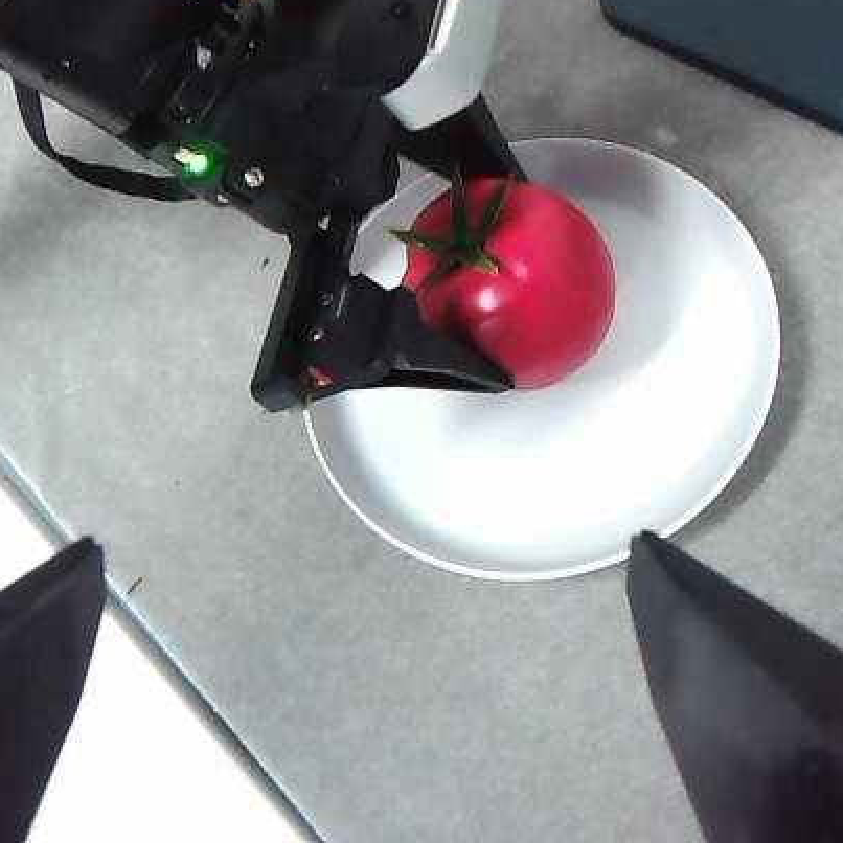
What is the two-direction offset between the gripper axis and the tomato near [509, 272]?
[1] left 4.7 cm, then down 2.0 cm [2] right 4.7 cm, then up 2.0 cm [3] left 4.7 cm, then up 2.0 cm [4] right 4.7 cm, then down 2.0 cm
[4]
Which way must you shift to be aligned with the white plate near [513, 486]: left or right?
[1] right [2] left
[1]
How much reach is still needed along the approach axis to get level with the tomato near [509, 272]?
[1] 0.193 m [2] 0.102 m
[1]
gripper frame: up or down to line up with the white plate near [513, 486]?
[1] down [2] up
[1]
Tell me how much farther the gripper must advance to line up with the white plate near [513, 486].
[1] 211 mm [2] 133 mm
[1]
